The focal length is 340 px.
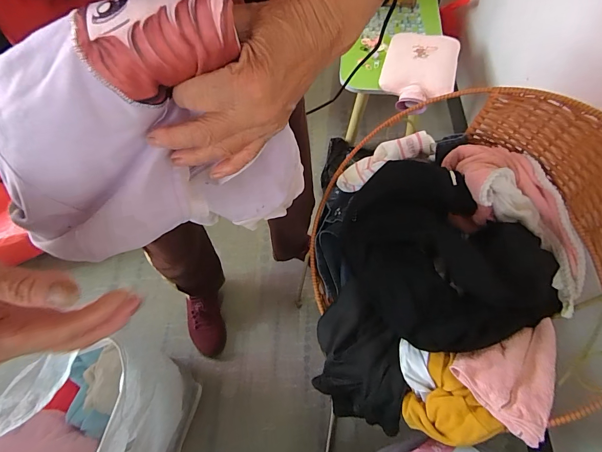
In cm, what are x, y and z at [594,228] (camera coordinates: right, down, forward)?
(42.1, 0.4, 48.8)

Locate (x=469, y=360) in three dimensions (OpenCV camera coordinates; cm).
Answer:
(24.5, 19.4, 49.5)

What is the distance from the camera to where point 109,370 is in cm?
73.3

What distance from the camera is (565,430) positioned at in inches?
25.30

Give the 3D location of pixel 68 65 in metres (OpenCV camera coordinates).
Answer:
(-0.134, -0.093, 0.197)

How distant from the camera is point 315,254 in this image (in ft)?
2.183

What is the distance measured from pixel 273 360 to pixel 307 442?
0.200 metres

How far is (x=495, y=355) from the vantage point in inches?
19.61

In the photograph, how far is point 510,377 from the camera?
47.6 cm

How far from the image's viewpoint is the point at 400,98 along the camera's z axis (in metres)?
0.865

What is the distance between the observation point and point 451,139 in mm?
602

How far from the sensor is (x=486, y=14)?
0.952 meters

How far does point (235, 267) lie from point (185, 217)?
71.7 centimetres

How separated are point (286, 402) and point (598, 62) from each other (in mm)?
943

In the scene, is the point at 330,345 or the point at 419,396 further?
the point at 330,345

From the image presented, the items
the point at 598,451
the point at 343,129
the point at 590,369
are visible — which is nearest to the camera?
the point at 590,369

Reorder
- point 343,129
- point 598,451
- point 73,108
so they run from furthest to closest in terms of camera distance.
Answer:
point 343,129, point 598,451, point 73,108

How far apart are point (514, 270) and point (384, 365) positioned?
0.243m

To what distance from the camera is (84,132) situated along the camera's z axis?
8.46 inches

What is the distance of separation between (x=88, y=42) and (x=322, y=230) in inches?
20.32

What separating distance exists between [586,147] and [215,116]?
0.531m

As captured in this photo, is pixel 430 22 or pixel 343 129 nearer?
pixel 430 22

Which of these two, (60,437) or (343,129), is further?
(343,129)
